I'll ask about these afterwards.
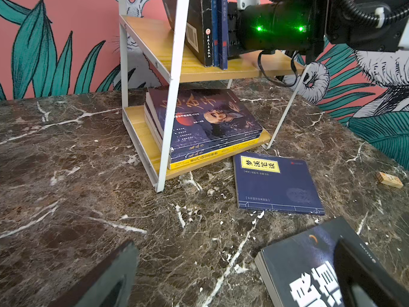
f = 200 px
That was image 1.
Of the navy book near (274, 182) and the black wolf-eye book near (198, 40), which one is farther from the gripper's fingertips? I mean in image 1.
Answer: The navy book
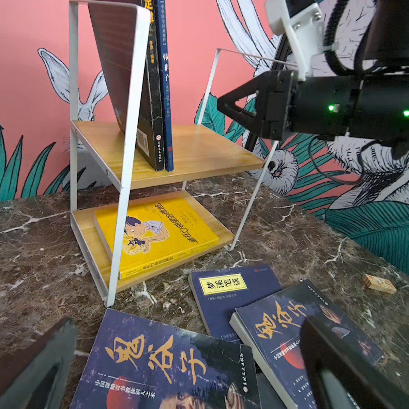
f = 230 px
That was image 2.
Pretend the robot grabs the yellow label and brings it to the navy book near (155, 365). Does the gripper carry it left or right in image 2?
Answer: Left
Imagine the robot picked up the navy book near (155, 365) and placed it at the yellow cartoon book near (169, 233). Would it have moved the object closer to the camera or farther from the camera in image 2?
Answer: Farther
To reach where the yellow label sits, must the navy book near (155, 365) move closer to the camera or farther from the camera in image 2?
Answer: Farther
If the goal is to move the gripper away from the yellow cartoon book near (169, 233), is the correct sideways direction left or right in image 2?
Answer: Right
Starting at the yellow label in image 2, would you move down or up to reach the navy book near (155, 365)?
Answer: Down
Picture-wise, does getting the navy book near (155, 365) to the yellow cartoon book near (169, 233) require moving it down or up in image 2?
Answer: Up
